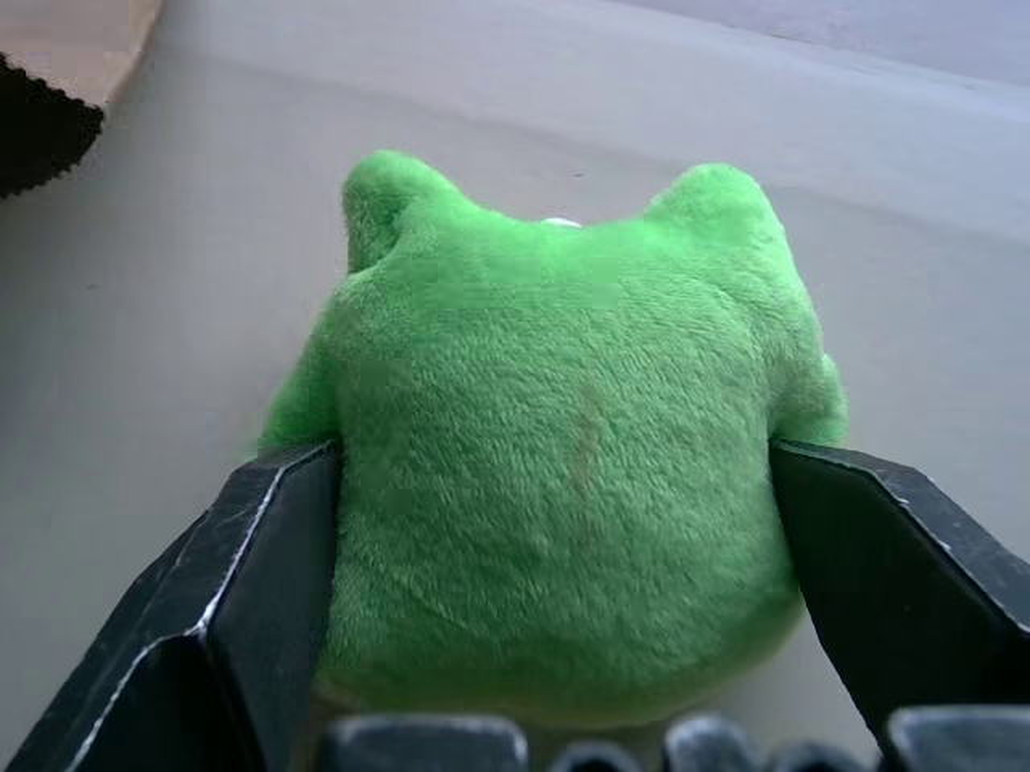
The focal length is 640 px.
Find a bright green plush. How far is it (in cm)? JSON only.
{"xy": [556, 401], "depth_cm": 8.0}
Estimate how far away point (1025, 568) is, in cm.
6.1
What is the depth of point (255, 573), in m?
0.06
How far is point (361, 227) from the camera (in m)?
0.10
